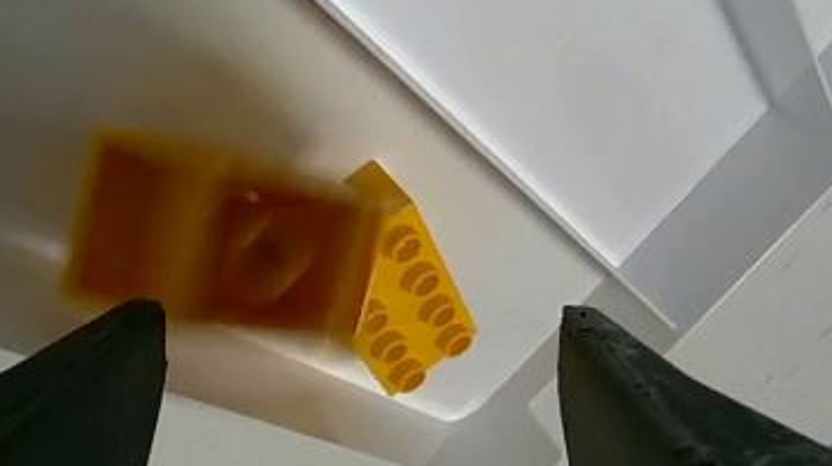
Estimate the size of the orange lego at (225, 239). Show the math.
True size ≈ 6.1 cm
Endpoints: (82, 209), (369, 271)
Size in the image = √((369 − 82)² + (271 − 209)²) = 294 px
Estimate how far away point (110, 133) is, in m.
0.175
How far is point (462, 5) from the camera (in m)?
0.212
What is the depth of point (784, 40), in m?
0.266
